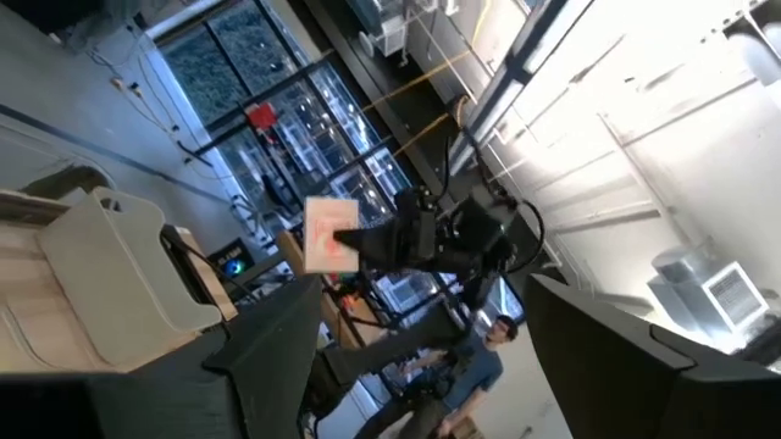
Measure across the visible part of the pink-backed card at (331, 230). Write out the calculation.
Physical span ≈ 9.3 cm
Edge pixels: (331, 199), (331, 272)
Apparent span = 272 − 199 = 73 px
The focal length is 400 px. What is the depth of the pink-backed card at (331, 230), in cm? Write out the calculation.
Depth = focal length × physical span / apparent span = 400 × 9.3 / 73 = 51.0 cm
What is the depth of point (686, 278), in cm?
249.4
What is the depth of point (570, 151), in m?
3.361
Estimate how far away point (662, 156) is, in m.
2.522
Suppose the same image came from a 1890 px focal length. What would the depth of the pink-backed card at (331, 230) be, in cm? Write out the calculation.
Depth = focal length × physical span / apparent span = 1890 × 9.3 / 73 = 240.8 cm
